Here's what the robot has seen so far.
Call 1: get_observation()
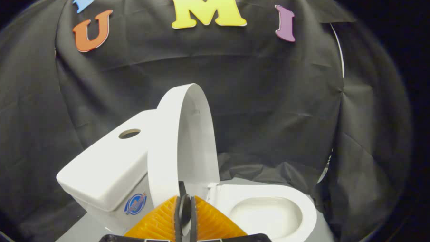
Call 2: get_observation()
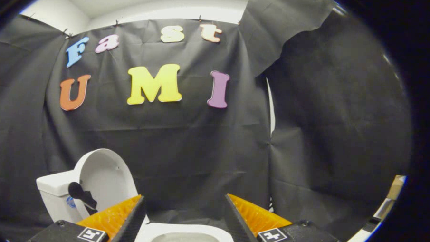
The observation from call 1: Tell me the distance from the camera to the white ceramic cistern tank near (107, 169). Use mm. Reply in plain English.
About 183 millimeters.
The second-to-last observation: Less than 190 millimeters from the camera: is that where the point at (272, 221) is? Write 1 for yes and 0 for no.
0
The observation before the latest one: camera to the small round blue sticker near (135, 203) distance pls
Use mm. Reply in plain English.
189 millimeters.
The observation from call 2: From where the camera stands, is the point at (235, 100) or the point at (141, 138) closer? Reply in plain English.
The point at (141, 138) is in front.
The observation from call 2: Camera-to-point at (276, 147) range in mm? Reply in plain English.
I'd estimate 987 millimeters.
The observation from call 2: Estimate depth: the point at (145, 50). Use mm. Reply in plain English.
Estimated at 1035 millimeters.
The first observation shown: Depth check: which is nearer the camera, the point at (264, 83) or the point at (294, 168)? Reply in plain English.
The point at (264, 83) is closest.
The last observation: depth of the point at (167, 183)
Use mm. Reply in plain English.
The depth is 1051 millimeters.
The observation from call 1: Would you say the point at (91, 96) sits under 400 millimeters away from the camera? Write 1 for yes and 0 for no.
0
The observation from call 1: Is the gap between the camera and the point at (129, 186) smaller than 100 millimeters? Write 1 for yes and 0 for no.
0
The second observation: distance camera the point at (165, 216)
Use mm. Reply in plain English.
The depth is 1007 millimeters.
